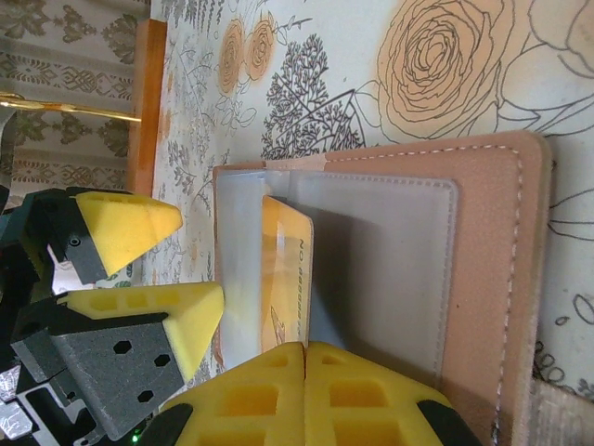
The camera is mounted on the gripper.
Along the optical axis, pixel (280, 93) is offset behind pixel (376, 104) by 48 millimeters.
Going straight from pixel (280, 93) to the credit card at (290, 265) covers 76 millimeters.
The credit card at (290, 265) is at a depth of 106 millimeters.
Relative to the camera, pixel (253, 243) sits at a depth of 150 millimeters.
